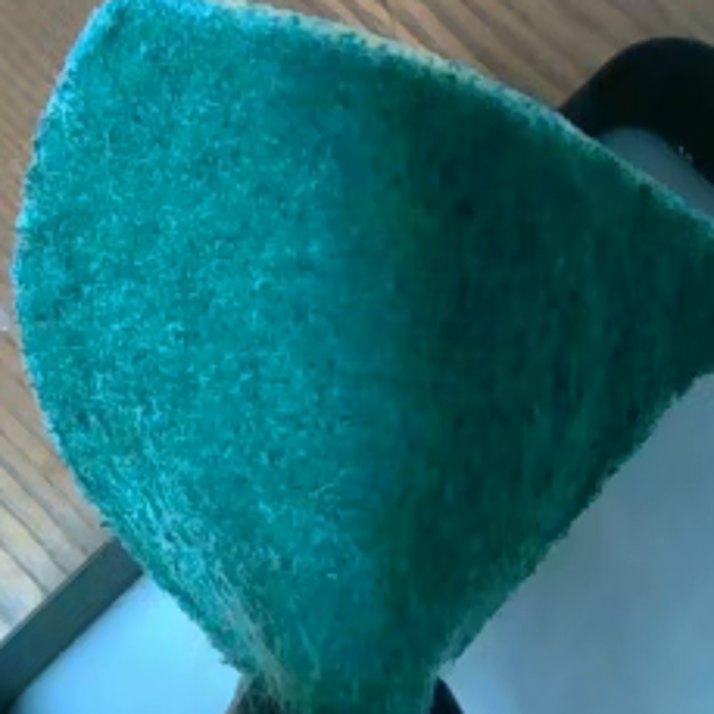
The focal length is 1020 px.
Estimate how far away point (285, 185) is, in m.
0.08
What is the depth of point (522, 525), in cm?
8.2
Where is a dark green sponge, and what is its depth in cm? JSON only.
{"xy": [378, 307], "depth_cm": 8.0}
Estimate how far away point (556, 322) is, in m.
0.08
